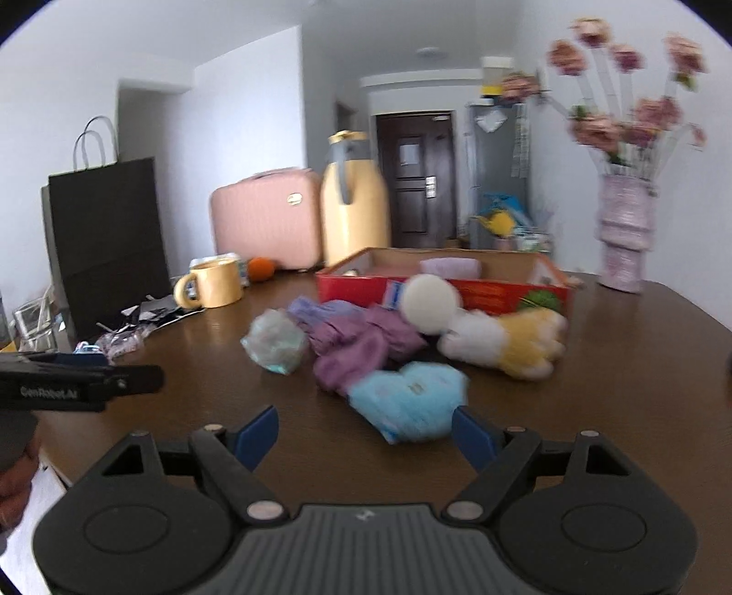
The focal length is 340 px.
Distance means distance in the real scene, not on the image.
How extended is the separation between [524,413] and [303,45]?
11.328ft

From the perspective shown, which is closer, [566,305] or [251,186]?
[566,305]

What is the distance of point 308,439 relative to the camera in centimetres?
25.2

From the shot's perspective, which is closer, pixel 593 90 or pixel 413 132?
pixel 593 90

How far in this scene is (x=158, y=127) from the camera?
9.469 feet

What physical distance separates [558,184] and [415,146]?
3.129 m

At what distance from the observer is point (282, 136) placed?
2635 millimetres

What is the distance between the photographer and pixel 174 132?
287.3 cm

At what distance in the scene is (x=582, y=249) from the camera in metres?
1.372

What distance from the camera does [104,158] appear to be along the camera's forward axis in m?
1.949

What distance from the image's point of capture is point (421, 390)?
24.1 centimetres

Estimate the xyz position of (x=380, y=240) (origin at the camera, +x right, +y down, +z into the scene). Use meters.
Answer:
(0.027, -0.184, 0.687)

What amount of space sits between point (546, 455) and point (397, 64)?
4.716 metres

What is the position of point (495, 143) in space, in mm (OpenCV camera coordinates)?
(1157, -1700, 2600)

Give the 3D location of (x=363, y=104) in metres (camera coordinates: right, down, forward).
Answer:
(-0.066, -3.131, 3.980)

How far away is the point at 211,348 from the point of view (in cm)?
41.9

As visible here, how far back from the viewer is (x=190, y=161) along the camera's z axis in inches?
116.84

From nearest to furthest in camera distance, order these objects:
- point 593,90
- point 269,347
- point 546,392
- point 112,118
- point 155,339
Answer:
point 546,392, point 269,347, point 155,339, point 593,90, point 112,118

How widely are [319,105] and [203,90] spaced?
4.265 ft

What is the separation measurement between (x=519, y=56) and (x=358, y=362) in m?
3.489

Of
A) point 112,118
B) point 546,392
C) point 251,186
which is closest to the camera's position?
point 546,392

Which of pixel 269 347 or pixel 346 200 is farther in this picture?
pixel 346 200

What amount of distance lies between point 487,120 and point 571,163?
1.506 m
